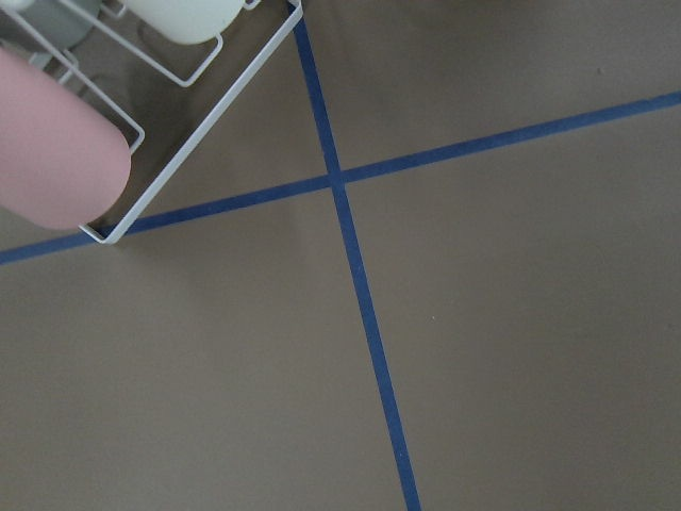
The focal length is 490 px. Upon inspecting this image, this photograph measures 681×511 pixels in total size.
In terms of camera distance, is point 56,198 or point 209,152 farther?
point 209,152

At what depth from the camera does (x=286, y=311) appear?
35.5 centimetres

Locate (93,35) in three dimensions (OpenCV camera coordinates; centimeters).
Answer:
(-18.3, -16.5, 36.4)

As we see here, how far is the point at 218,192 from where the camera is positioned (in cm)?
35.9

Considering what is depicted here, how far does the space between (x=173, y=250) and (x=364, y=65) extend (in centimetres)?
19.3

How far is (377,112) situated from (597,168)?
0.535 feet

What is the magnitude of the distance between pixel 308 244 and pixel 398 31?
16.9cm

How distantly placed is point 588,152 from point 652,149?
0.151ft

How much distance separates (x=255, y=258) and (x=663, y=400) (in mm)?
307

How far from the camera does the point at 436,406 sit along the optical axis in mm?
351

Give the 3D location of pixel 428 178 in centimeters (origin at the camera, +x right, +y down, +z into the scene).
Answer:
(6.3, -5.8, 35.7)

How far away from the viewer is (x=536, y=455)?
34.8 centimetres

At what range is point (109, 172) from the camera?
28.3 cm

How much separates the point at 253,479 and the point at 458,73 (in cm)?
32.6

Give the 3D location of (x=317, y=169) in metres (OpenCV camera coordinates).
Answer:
(-0.017, -0.064, 0.359)

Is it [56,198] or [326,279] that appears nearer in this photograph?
[56,198]

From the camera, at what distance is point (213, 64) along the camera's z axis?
0.363 m

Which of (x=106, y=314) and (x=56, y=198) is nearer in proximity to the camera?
(x=56, y=198)

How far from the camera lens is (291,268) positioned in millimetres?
356

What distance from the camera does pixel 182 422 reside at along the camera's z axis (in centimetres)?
35.4

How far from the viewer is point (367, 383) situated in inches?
13.87
